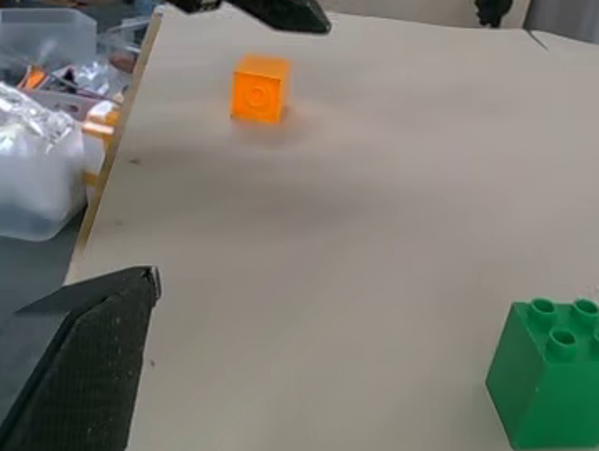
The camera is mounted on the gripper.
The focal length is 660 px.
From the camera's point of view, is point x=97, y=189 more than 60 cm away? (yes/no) no
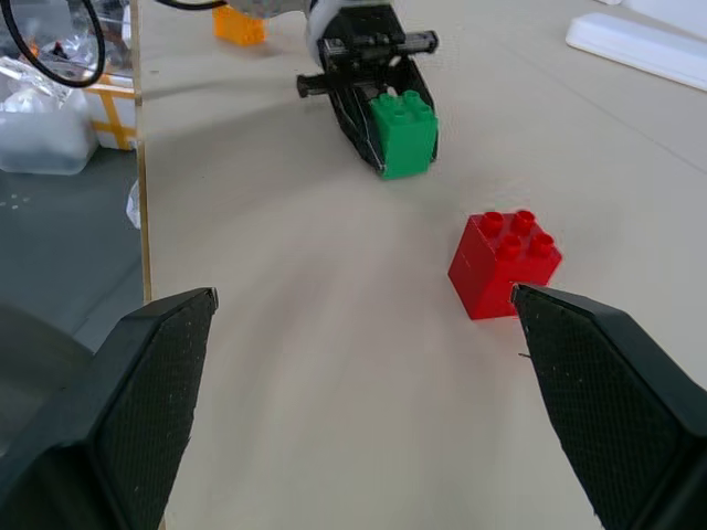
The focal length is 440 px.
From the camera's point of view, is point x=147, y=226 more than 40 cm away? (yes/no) no
